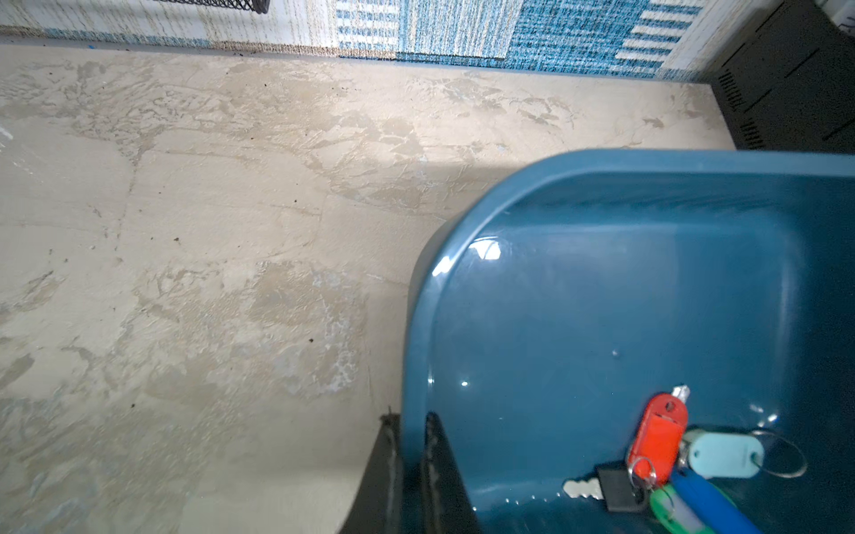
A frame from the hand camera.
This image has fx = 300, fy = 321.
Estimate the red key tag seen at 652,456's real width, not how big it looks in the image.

0.022 m.

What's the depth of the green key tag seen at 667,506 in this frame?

0.144 m.

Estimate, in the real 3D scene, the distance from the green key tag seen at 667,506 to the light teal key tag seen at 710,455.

0.033 m.

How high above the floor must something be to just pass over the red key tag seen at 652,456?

0.035 m.

